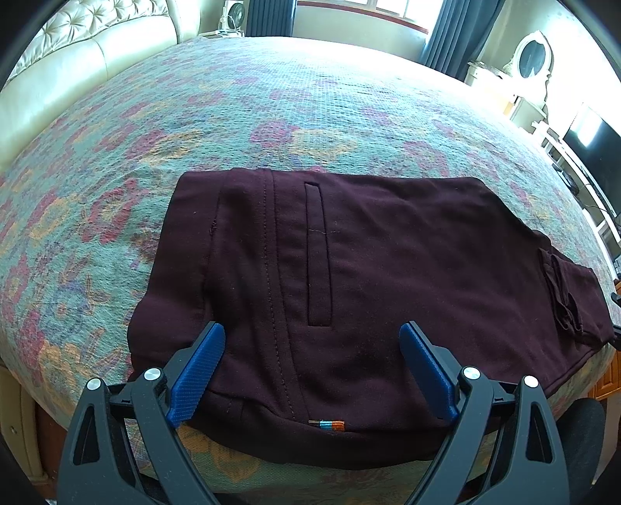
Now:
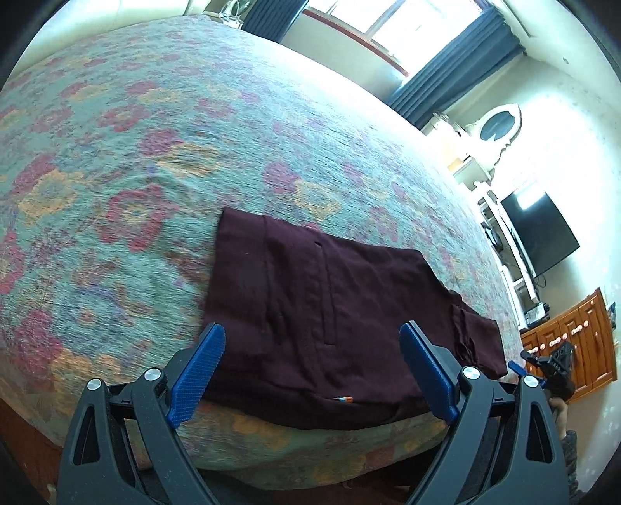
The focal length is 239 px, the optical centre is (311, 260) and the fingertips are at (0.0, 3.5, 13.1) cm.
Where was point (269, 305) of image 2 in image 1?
[210, 271]
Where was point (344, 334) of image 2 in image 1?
[348, 303]
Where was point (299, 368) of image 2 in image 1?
[257, 367]
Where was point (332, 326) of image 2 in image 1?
[326, 294]
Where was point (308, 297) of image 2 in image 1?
[284, 254]
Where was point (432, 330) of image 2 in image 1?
[519, 285]
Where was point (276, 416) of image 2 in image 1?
[225, 436]
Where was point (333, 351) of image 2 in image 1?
[324, 336]
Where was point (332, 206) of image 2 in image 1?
[345, 146]
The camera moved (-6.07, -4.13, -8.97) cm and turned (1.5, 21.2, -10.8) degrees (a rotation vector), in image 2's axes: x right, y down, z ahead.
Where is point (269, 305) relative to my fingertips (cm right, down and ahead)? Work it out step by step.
Same point in image 1: (210, 271)
Lens distortion: small
Without the rotation = (210, 271) rotated by (-1.5, -21.2, 10.8) degrees = (79, 247)
Disparity in x = 79 - 269 = -190 px
Pixels from centre = 79 - 311 = -232 px
Depth = (focal length * move right - pixels from centre * move ahead) / disparity = (239 * (-6.07) - (-232) * (-8.97)) / (-190) = (-1450.73 - 2081.04) / (-190) = -3531.77 / (-190) = 18.6 cm
Right of the camera = (x - centre x) * depth / focal length = (269 - 311) * 18.6 / 239 = -3.3 cm
Down from the camera = (y - centre y) * depth / focal length = (305 - 260) * 18.6 / 239 = 3.5 cm
Offset = (right, down, depth) - fingertips = (-3.3, 3.5, 18.6) - (0.0, 3.5, 13.1) = (-3.3, 0.0, 5.5) cm
Between the fingers? no
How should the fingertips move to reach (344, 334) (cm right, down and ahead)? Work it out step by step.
Same point in image 1: (348, 303)
Lens distortion: small
Without the rotation = (348, 303) rotated by (-1.5, -21.2, 10.8) degrees = (249, 308)
Disparity in x = 249 - 344 = -95 px
Pixels from centre = 249 - 311 = -62 px
Depth = (focal length * move right - pixels from centre * move ahead) / disparity = (239 * (-6.07) - (-62) * (-8.97)) / (-95) = (-1450.73 - 556.14) / (-95) = -2006.87 / (-95) = 21.1 cm
Right of the camera ~ 3.1 cm
Down from the camera ~ 6.8 cm
Offset = (right, down, depth) - fingertips = (3.1, 6.8, 21.1) - (0.0, 3.5, 13.1) = (3.1, 3.3, 8.0) cm
Between the fingers? no
